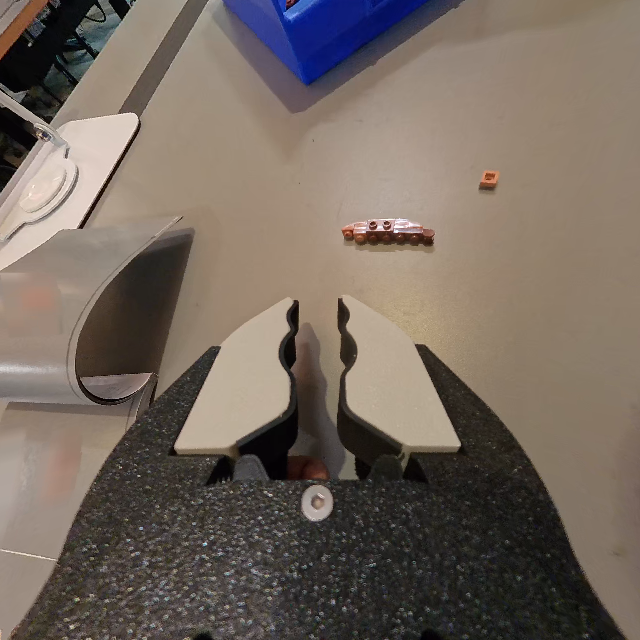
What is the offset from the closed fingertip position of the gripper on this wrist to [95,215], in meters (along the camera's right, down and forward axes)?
(-0.222, -0.095, 0.123)

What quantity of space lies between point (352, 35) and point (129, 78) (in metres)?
0.32

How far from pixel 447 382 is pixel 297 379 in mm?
90

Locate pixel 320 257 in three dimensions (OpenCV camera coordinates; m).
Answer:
(0.001, -0.041, 0.175)

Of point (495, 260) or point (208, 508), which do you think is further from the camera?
point (495, 260)

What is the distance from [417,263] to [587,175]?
0.10 meters

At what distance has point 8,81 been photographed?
1.08 metres

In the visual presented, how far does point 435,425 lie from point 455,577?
0.03 m

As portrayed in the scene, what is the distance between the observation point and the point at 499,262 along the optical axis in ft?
0.46

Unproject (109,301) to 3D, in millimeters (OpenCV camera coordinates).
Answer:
(-171, -15, 218)

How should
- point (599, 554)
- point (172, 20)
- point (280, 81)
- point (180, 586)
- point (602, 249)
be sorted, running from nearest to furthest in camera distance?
point (180, 586) < point (599, 554) < point (602, 249) < point (280, 81) < point (172, 20)

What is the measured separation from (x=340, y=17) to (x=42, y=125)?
1.134ft

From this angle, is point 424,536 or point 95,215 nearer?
point 424,536

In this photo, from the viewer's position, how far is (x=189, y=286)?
0.20m

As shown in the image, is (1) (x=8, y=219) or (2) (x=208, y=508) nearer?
(2) (x=208, y=508)

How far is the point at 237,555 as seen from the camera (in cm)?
4.3

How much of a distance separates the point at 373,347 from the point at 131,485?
0.07m

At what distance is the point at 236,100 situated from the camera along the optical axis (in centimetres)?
26.2

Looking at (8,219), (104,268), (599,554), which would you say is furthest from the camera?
(8,219)

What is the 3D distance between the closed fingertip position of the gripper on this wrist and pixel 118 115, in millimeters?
373

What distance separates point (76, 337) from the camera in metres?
0.14

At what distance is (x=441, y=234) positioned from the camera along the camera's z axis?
6.13 inches

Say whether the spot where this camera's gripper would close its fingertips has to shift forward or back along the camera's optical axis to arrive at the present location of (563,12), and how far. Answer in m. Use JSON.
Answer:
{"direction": "forward", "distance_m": 0.038}

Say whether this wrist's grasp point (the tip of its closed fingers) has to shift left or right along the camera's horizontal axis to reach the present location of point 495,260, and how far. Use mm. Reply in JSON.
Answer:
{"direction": "right", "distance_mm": 94}

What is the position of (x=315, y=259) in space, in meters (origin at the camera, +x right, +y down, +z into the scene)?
(-0.003, -0.039, 0.175)

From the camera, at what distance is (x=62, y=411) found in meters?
0.19

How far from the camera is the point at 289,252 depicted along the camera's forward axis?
18.3cm
